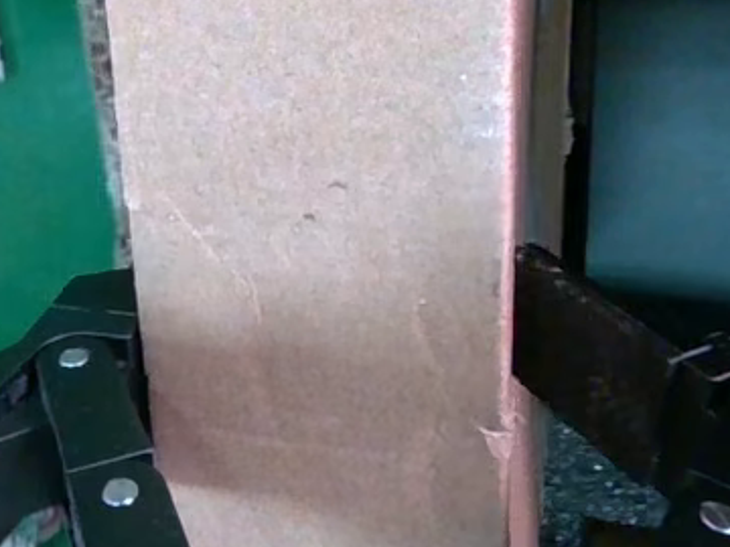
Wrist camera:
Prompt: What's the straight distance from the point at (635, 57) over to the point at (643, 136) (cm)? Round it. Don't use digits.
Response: three centimetres

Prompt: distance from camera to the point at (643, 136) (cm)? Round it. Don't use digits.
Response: thirty-nine centimetres

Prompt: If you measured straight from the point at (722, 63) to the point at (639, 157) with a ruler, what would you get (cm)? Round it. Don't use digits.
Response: five centimetres

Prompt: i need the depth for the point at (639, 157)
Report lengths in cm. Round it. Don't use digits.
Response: forty centimetres

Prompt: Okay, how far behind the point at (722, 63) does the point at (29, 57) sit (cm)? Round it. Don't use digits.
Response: eighty centimetres

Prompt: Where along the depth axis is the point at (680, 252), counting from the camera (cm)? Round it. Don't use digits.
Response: forty-one centimetres

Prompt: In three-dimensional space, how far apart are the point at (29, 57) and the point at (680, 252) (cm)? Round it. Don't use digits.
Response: one hundred two centimetres

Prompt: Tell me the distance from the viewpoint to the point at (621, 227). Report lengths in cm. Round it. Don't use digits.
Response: forty-one centimetres

